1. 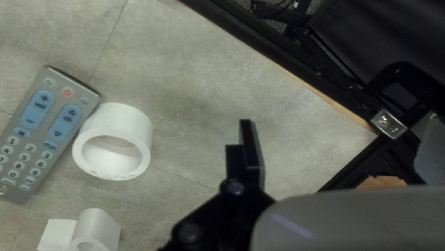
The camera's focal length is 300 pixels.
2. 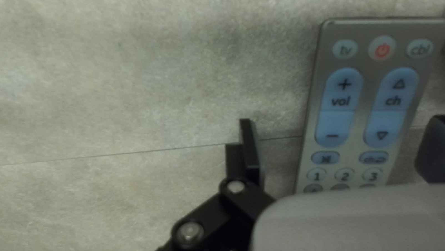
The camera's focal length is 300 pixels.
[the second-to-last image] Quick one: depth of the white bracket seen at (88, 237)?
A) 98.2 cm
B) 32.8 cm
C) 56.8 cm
B
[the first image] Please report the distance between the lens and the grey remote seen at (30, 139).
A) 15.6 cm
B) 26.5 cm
B
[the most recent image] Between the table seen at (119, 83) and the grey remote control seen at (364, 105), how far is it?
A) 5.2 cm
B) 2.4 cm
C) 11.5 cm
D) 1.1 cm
C
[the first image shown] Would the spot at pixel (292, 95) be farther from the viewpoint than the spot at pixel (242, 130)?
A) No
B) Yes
B
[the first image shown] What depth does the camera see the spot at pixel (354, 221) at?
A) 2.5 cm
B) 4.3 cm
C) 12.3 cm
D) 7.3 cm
D
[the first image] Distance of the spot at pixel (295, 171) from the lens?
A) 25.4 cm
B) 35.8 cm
B
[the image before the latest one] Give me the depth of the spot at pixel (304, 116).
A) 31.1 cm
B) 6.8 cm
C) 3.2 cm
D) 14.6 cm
A
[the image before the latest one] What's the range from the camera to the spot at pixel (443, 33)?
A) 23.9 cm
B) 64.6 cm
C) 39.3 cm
B
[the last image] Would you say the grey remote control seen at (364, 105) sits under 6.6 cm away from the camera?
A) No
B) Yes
A
